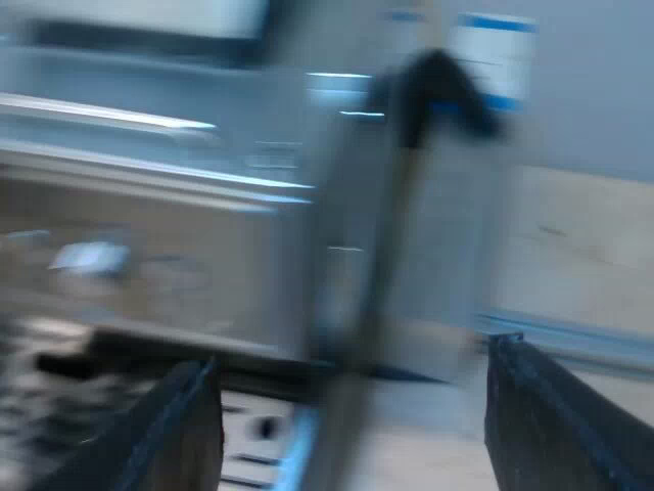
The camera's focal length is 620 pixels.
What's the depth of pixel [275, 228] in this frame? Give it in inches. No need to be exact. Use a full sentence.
The camera is separated from pixel [275, 228] by 14 in.
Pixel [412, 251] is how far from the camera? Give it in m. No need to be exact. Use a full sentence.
From where the picture was taken, pixel [412, 251] is about 0.51 m away.
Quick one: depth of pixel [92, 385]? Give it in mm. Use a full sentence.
Looking through the camera, pixel [92, 385] is about 459 mm away.
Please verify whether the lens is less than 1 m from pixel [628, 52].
Yes
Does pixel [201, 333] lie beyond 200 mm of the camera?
Yes
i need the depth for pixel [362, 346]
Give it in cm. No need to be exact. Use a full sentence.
Pixel [362, 346] has a depth from the camera of 47 cm.
